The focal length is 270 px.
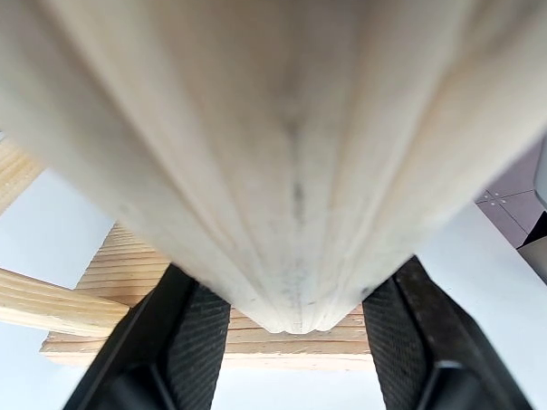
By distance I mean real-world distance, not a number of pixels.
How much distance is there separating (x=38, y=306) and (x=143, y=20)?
16.8 cm

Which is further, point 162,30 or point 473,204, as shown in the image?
point 473,204

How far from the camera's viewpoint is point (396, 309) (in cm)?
6.0

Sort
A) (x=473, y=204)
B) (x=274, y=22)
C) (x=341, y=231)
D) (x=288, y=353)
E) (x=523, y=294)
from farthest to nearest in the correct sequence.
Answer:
(x=473, y=204), (x=523, y=294), (x=288, y=353), (x=341, y=231), (x=274, y=22)

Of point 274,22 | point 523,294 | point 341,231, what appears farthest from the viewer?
point 523,294

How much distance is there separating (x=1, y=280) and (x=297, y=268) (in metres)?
0.154

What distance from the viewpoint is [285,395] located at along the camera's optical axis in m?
0.151

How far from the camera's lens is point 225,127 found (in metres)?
0.037

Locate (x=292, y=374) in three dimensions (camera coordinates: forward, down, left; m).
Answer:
(0.158, 0.101, -0.011)

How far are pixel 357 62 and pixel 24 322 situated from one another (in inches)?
7.30

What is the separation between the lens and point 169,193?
0.153 feet

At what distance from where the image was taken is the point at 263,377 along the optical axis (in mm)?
160

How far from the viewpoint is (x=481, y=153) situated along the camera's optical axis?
1.58 inches

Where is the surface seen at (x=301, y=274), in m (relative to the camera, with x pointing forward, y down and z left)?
(0.059, 0.015, -0.006)

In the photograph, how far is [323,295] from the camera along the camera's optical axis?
6.7 centimetres

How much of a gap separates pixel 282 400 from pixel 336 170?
0.523ft

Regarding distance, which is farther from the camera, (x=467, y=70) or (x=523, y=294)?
(x=523, y=294)

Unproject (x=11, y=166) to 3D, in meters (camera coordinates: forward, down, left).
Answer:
(0.156, -0.020, 0.140)

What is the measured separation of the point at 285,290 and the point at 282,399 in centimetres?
12.4

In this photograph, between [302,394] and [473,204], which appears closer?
[302,394]

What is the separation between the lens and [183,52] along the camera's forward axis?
3.3 centimetres

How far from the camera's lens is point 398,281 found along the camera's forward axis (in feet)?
0.200

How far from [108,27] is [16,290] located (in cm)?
16.1
